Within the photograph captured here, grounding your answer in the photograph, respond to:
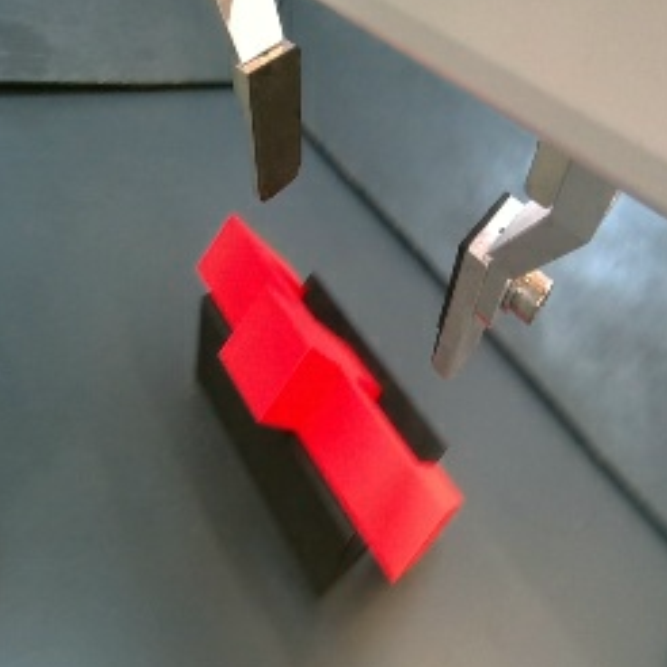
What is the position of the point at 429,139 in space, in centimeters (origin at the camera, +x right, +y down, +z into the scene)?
(9.6, -14.5, 42.4)

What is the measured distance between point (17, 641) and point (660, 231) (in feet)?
1.472

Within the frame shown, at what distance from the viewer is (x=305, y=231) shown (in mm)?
377

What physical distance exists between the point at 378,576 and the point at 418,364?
0.136 m

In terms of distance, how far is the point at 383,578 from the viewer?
0.221 metres

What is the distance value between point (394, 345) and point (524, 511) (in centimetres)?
12.3

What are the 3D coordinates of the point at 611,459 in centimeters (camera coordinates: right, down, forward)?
(20.8, 7.1, 31.7)

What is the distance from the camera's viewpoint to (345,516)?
0.178 meters

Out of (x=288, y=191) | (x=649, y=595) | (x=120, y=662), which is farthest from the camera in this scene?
(x=288, y=191)

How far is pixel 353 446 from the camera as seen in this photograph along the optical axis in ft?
0.597

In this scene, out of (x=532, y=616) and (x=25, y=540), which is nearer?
(x=25, y=540)

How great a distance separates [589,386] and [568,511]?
0.085 m

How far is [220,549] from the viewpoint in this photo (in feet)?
0.669

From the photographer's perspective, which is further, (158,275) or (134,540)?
(158,275)

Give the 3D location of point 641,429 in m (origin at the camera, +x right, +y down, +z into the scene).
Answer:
(0.229, 0.054, 0.315)

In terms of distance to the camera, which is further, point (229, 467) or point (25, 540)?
point (229, 467)

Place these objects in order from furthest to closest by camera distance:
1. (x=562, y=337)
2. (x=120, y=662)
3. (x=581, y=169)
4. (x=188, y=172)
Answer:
1. (x=188, y=172)
2. (x=562, y=337)
3. (x=120, y=662)
4. (x=581, y=169)

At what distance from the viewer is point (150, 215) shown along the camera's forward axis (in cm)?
32.5

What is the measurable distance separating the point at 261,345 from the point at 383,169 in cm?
30.5

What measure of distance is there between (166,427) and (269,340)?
0.098 metres

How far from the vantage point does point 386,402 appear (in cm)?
24.9

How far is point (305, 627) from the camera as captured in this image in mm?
195

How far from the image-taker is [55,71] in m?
0.370
